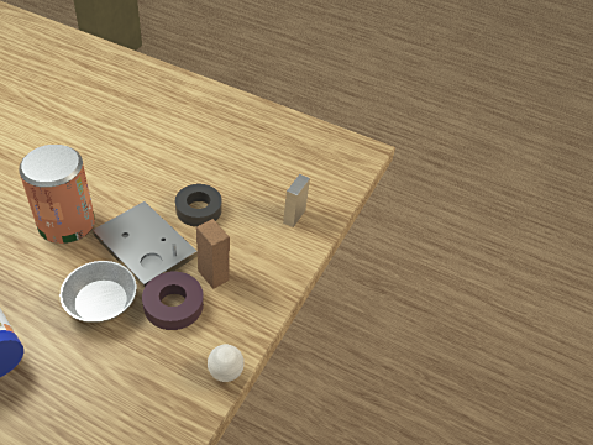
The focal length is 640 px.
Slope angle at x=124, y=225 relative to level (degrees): 0
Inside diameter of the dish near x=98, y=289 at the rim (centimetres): 8.3
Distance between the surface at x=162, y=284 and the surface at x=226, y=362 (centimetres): 14.0
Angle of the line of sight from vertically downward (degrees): 43
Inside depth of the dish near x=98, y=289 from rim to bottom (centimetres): 2.1
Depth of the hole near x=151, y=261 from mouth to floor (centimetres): 0.5
